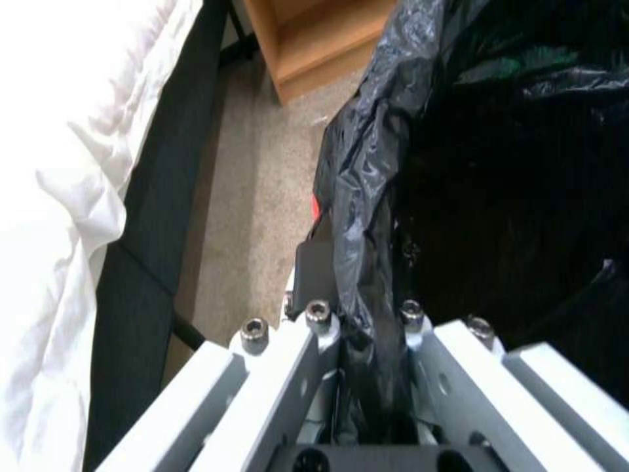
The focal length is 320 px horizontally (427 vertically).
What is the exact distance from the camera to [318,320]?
93 mm

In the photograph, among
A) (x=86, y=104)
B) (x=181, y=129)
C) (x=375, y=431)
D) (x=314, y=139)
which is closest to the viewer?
(x=375, y=431)

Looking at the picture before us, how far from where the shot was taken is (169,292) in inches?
18.66

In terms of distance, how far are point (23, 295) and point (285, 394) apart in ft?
0.816

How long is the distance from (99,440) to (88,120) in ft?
0.794

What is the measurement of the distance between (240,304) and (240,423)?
2.116ft

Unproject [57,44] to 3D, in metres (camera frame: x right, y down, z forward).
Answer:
(-0.256, -0.142, 0.317)

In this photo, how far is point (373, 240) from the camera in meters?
0.101

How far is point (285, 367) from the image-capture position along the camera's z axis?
7.7 centimetres

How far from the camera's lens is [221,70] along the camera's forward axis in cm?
129.4

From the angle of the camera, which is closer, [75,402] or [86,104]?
[75,402]

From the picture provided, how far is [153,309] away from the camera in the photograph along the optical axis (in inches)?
17.12

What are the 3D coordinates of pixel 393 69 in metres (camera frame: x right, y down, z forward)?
(0.029, -0.045, 0.116)

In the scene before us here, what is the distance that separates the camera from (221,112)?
112.6cm

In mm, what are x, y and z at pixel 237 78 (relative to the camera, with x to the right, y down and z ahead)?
(-286, -444, 1208)

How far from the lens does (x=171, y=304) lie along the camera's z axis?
47.5 cm

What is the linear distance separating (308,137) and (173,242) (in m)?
0.477

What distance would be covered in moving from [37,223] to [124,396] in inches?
7.29

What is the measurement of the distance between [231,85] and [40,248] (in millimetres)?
1051

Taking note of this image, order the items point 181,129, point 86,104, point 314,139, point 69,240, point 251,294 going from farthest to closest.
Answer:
1. point 314,139
2. point 251,294
3. point 181,129
4. point 86,104
5. point 69,240

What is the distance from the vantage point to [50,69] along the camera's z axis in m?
0.296

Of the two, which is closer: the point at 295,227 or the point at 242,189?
the point at 295,227
